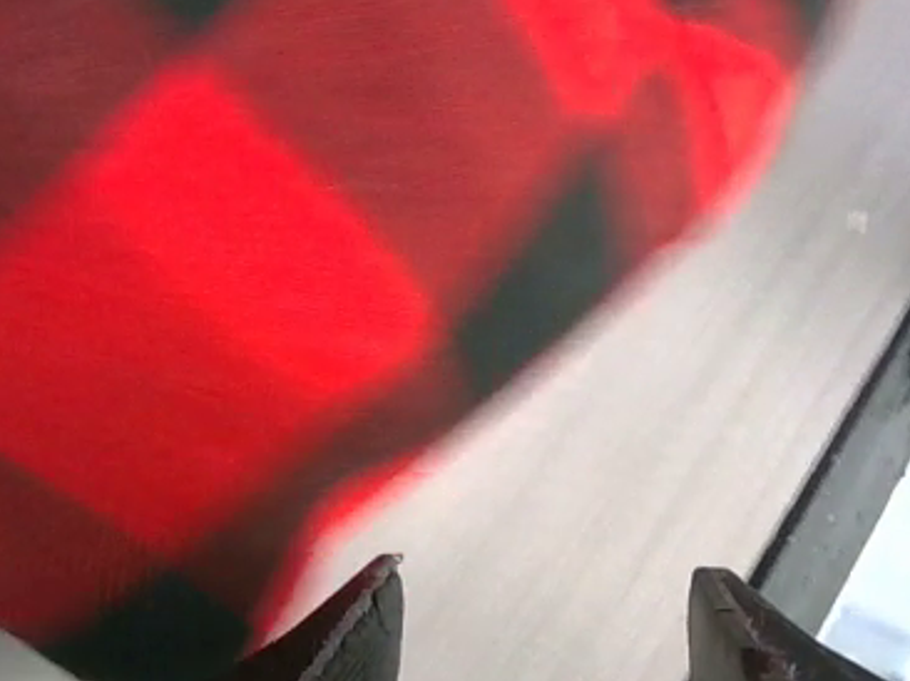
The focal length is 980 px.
[request] Are the gripper and the cloth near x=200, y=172 aligned to within 3 cm?
[reply] nope
